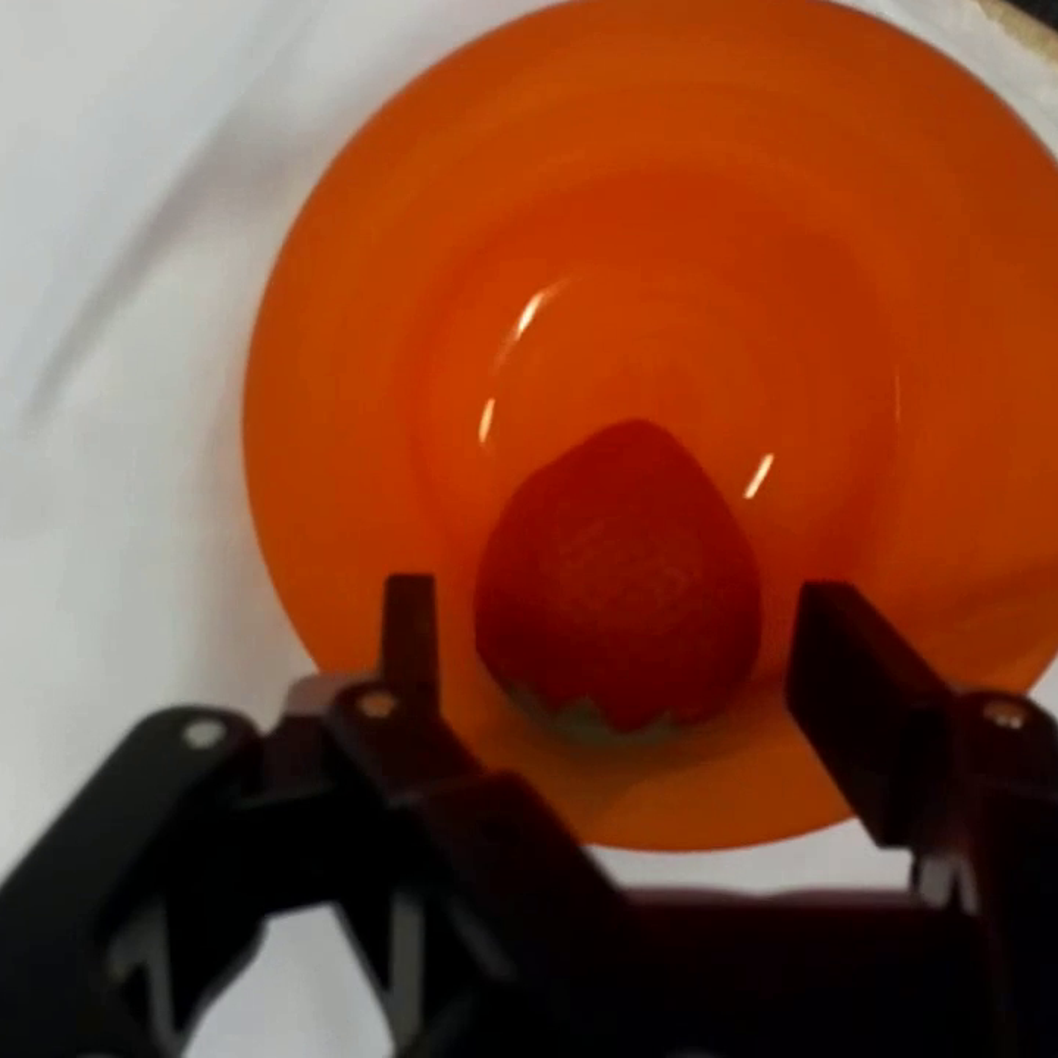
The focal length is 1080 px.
Input: Does the red strawberry at column 614, row 582 span less than 8 centimetres in width? (yes/no)
Output: Yes
Input: Hey, in this wrist-cam shot, is the red strawberry at column 614, row 582 down or up from the orange bowl at column 700, row 218?
Output: Down
